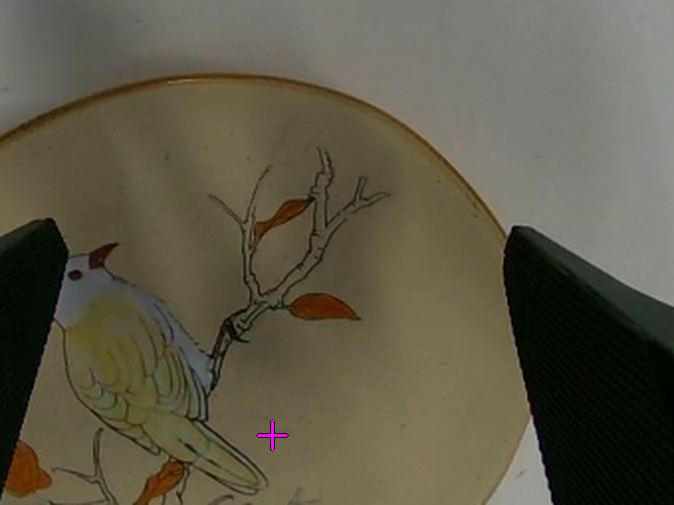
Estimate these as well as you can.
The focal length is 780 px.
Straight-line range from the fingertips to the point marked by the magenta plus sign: 0.114 m.
